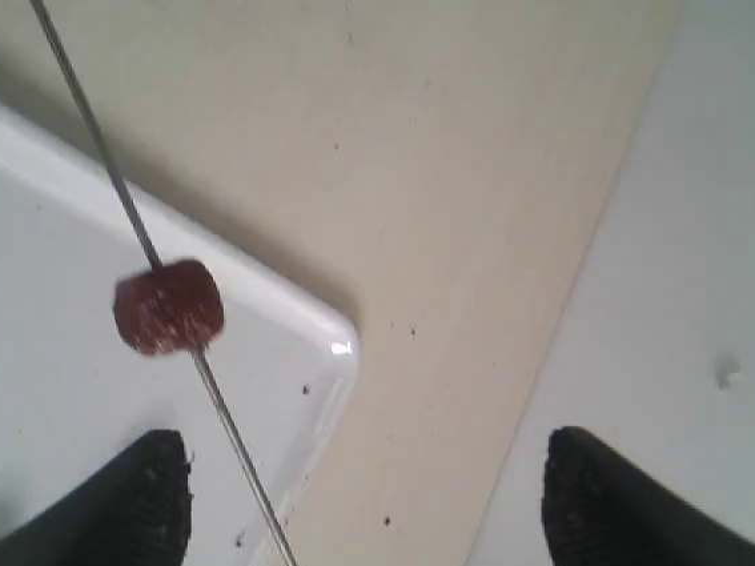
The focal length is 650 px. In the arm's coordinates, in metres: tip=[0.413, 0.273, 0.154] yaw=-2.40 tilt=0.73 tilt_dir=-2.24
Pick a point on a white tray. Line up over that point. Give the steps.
White tray: at (43, 392)
Going straight down, the gripper lands at: (48, 289)
Error right in the image ≈ -0.006 m
Error up in the image ≈ -0.039 m
Image right, in the arm's axes = (cos(yaw), sin(yaw)) = (cos(-2.40), sin(-2.40)) = (-0.737, -0.675)
Image up, in the arm's axes = (-sin(yaw), cos(yaw)) = (0.675, -0.737)
Move = error right · image right + error up · image up = -0.006 · (-0.737, -0.675) + (-0.039) · (0.675, -0.737) = (-0.022, 0.033) m
Target = tip + move = (0.413, 0.273) + (-0.022, 0.033) = (0.391, 0.306) m
Distance to move = √((-0.022)² + 0.033²) = 0.040 m
Lined up before the move (within 0.02 m)? 0.040 ≥ 0.02, so no
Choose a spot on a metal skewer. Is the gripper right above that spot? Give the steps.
Metal skewer: at (117, 180)
Going straight down, the gripper lands at: (48, 289)
Error right in the image ≈ 0.026 m
Error up in the image ≈ 0.040 m
Image right, in the arm's axes = (cos(yaw), sin(yaw)) = (cos(-2.40), sin(-2.40)) = (-0.737, -0.675)
Image up, in the arm's axes = (-sin(yaw), cos(yaw)) = (0.675, -0.737)
Move = error right · image right + error up · image up = 0.026 · (-0.737, -0.675) + 0.040 · (0.675, -0.737) = (0.008, -0.047) m
Target = tip + move = (0.413, 0.273) + (0.008, -0.047) = (0.421, 0.226) m
Distance to move = √(0.008² + (-0.047)²) = 0.048 m
Lined up (within 0.02 m)? 0.048 ≥ 0.02, so no
